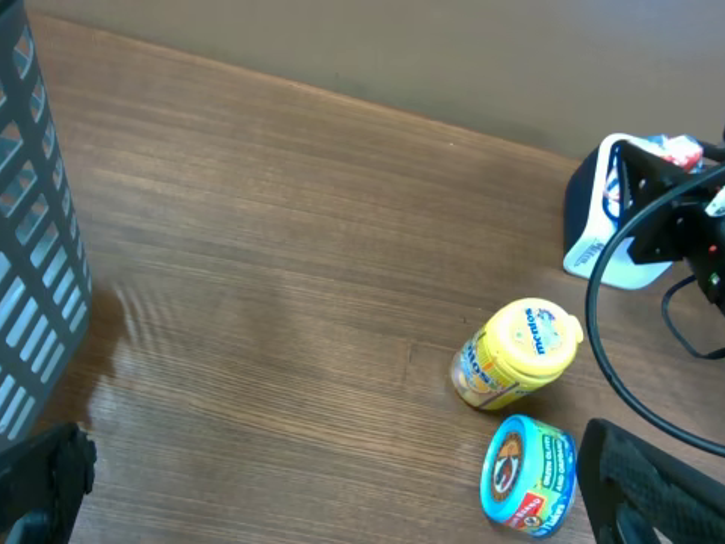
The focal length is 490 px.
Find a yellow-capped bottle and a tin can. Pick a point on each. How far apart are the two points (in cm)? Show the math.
Yellow-capped bottle: pixel (517, 354), depth: about 32.2 cm
Tin can: pixel (530, 460), depth: about 30.9 cm
Gap in the image plane: about 6.5 cm
Depth gap = 32.2 - 30.9 = 1.3 cm
Total distance = sqrt(gap in the image plane^2 + depth gap^2) = sqrt(6.5^2 + 1.3^2) = 6.6 cm
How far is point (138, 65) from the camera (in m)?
0.54
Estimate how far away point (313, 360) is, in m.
0.40
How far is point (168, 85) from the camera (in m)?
0.53
